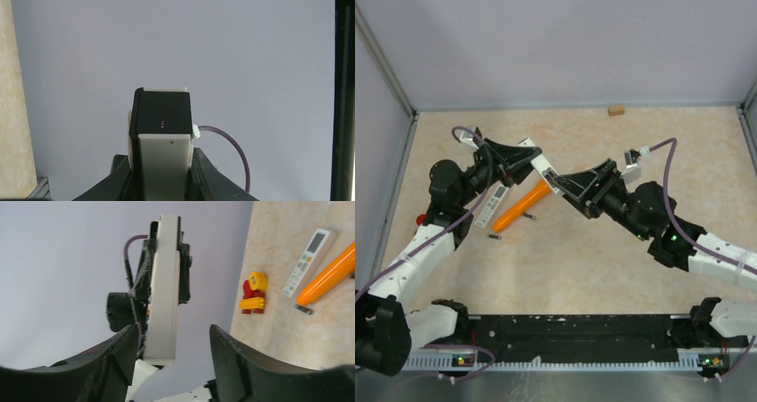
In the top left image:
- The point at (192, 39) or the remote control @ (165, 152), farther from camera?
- The point at (192, 39).
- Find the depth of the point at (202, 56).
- ~0.844 metres.
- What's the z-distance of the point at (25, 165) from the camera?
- ~0.693 metres.
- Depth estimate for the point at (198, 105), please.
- ~0.858 metres.
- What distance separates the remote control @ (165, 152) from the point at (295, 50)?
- ~0.876 metres.
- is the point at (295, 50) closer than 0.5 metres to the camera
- No.
